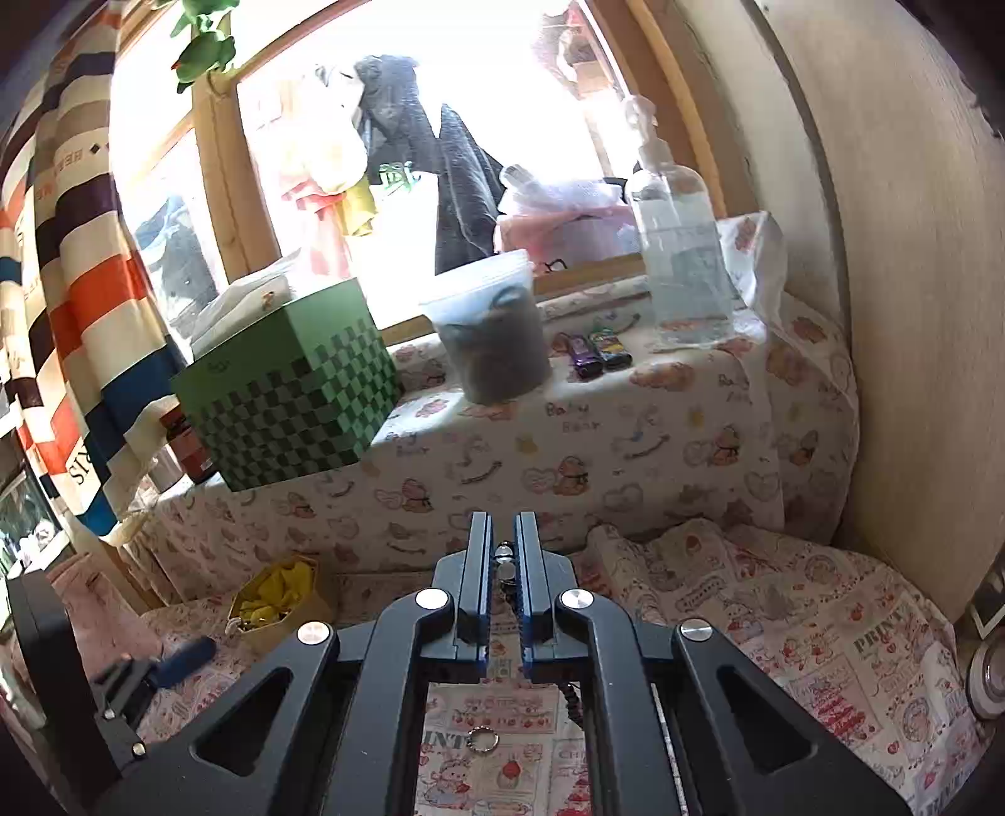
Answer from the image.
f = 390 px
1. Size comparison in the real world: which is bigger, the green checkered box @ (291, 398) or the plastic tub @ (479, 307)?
The green checkered box
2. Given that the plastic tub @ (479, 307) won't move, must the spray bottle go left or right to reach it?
Left
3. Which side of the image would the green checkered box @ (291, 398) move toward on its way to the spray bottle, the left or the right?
Right
